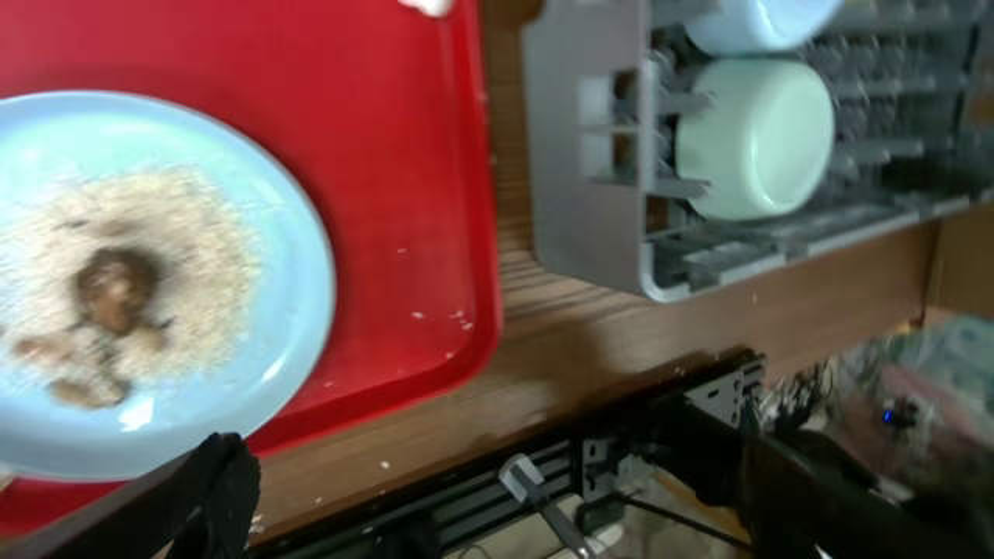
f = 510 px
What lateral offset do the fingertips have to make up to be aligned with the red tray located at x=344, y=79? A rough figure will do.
8 cm left.
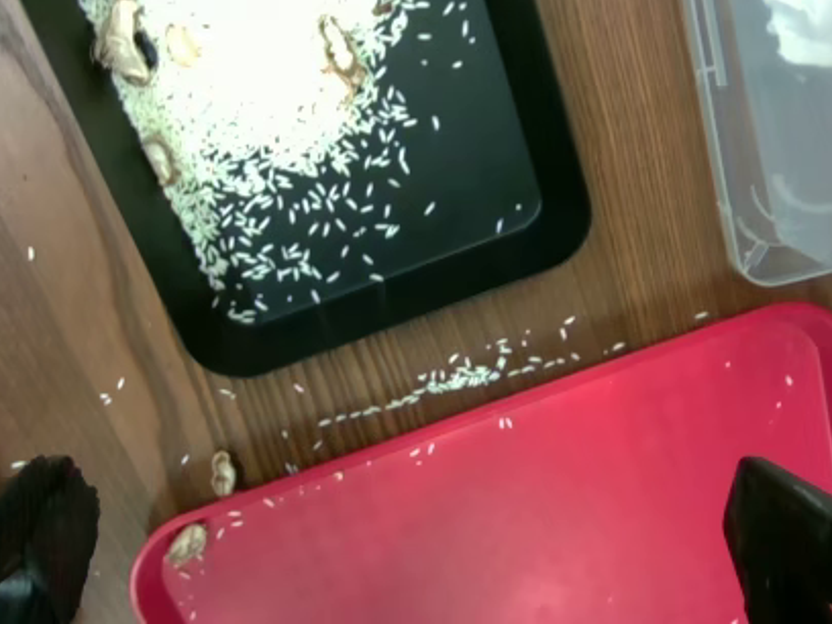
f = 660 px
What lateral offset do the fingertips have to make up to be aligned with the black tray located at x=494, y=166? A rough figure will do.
4 cm right.
